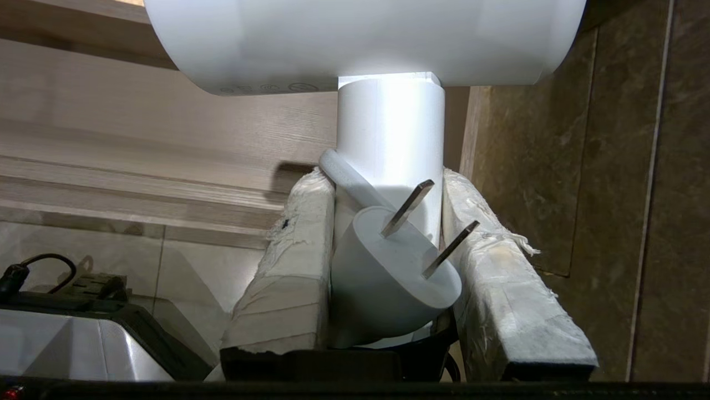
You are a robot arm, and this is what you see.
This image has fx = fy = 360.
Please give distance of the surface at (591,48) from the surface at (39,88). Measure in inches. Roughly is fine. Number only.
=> 27
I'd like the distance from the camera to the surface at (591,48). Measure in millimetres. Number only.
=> 407
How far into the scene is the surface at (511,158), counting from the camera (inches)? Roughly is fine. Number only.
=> 21
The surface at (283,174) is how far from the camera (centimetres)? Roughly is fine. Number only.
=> 52
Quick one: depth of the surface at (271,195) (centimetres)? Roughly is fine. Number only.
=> 51
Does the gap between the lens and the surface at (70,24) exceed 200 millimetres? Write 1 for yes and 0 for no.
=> 1
